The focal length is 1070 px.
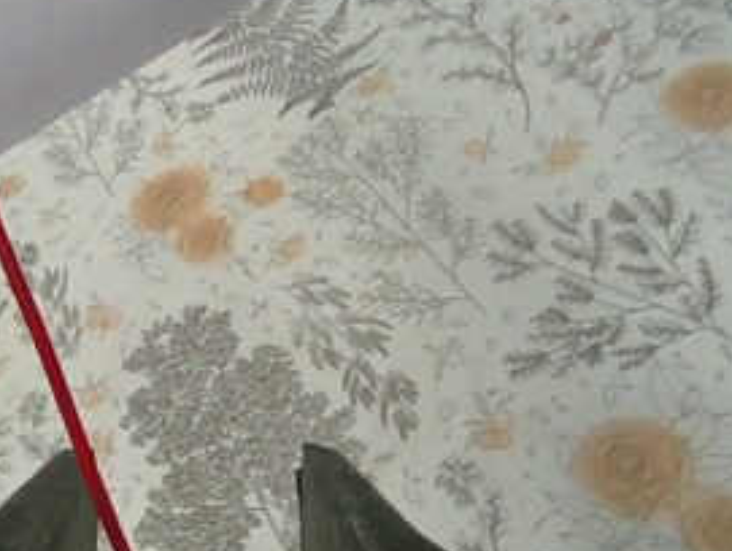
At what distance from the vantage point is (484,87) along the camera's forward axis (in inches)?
21.31

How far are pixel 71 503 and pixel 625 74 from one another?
447mm

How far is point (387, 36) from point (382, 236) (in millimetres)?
138

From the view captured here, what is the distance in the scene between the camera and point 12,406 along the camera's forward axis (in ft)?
1.673

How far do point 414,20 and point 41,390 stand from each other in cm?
27.9

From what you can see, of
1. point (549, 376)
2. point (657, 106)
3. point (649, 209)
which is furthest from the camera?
point (657, 106)

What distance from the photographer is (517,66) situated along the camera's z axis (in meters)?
0.544

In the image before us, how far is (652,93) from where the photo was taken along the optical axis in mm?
506

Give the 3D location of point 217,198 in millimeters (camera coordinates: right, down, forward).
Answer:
(-78, -40, 553)

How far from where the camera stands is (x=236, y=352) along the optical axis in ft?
1.601

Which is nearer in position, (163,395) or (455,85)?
(163,395)

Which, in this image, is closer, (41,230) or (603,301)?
(603,301)

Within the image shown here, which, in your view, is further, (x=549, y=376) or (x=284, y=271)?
(x=284, y=271)

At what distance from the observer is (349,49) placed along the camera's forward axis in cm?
59.1

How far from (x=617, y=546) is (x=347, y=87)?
0.943ft

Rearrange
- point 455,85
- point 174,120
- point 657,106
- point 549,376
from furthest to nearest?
point 174,120
point 455,85
point 657,106
point 549,376

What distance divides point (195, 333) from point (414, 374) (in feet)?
0.371

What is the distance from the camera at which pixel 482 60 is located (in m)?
0.554

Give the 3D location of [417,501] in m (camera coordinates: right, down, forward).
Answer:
(0.019, 0.088, 0.418)

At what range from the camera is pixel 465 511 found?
0.409m

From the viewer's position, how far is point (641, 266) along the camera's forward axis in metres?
0.454

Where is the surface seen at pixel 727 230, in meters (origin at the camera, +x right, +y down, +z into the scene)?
(0.143, -0.017, 0.452)

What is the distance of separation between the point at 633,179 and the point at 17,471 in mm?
309
